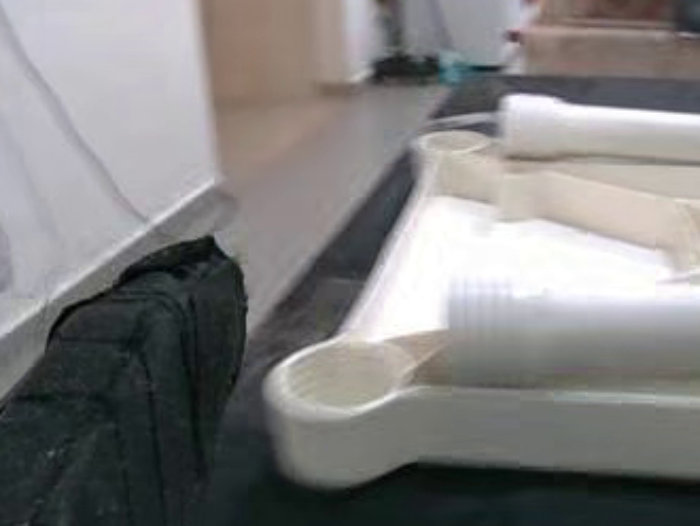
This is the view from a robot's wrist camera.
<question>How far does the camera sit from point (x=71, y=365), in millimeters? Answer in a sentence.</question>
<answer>The distance between the lens and point (x=71, y=365) is 78 mm.</answer>
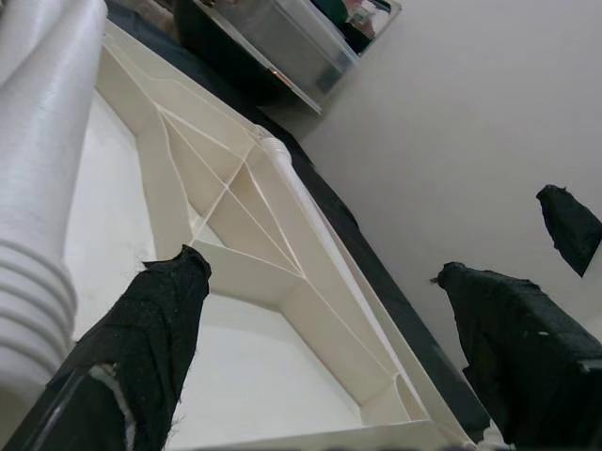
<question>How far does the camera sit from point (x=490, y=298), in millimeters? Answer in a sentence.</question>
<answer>The distance between the lens and point (x=490, y=298) is 80 mm.</answer>
